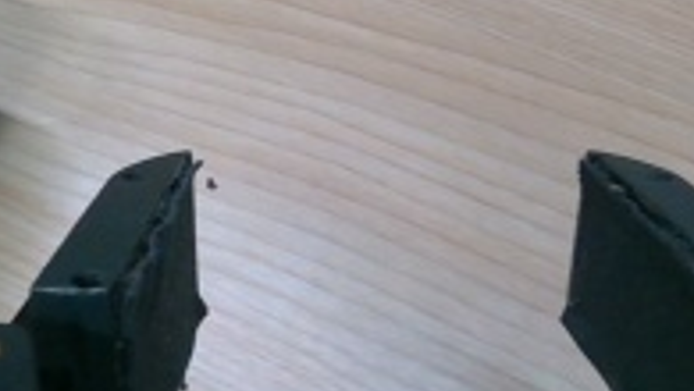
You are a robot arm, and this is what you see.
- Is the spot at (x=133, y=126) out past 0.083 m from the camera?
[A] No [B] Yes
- [B]
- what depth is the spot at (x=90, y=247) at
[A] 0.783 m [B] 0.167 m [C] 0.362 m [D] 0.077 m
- [D]
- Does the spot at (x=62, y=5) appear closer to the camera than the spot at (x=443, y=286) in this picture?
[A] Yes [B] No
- [B]
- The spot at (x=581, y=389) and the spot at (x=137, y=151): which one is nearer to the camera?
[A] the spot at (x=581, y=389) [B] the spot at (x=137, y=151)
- [A]
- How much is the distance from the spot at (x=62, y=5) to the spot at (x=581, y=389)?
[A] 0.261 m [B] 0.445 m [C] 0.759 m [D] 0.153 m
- [D]
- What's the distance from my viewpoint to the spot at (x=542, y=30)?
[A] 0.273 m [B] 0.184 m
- [B]
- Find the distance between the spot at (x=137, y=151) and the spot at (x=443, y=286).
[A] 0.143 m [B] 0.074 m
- [B]
